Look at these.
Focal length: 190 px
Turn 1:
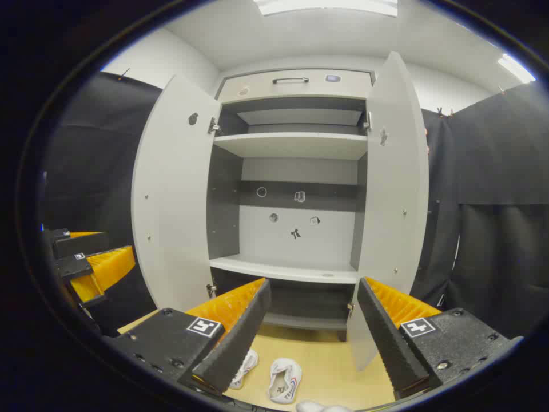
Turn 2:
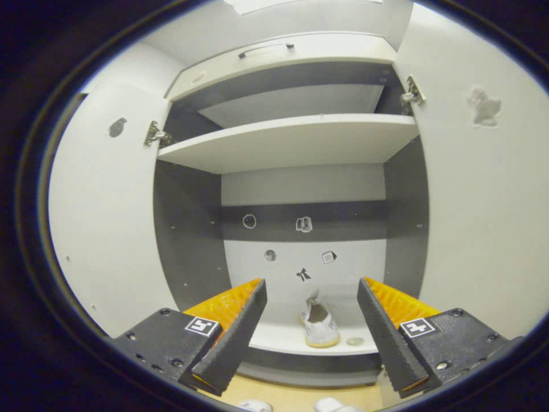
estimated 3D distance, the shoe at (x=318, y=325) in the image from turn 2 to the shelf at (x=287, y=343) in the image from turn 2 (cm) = 9.9
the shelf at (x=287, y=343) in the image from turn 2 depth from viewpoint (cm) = 28.5
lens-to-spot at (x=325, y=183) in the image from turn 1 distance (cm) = 73.3
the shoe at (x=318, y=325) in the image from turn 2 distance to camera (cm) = 27.2
